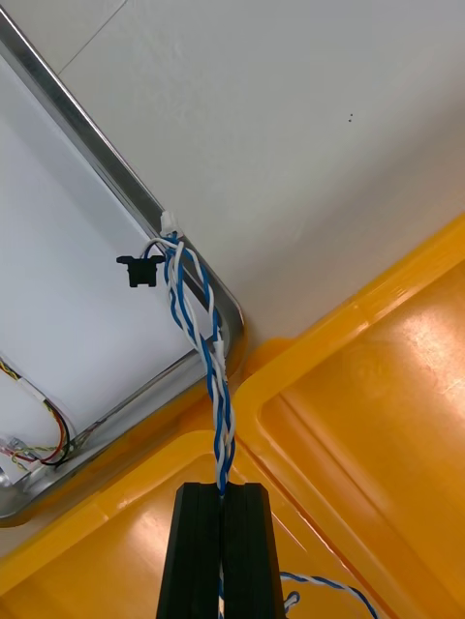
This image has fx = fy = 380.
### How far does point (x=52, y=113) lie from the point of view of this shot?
9.5 inches

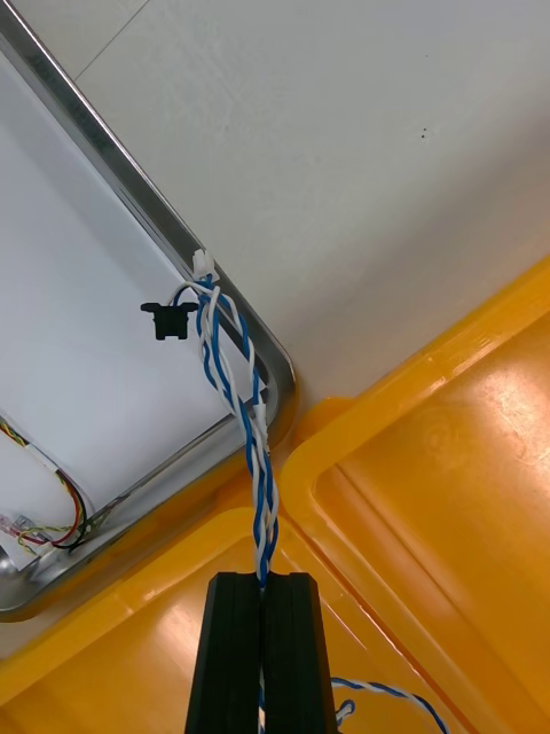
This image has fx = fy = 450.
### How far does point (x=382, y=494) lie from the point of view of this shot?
10.8 inches

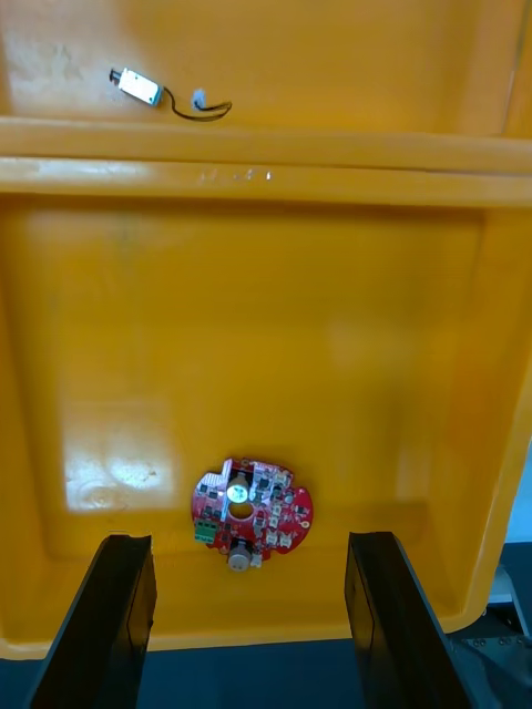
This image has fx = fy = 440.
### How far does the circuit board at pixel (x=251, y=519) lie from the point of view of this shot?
12.9 inches

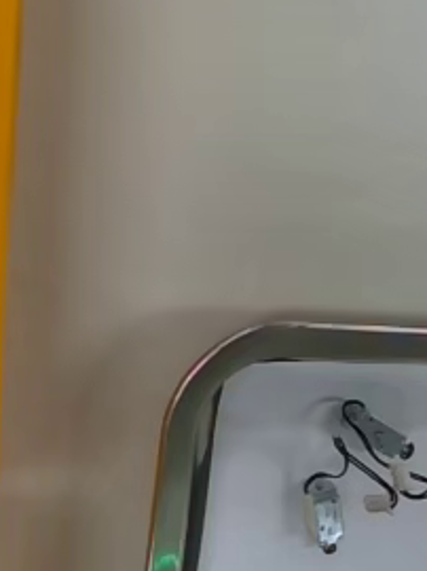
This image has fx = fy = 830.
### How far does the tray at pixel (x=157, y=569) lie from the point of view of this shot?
11.0 inches

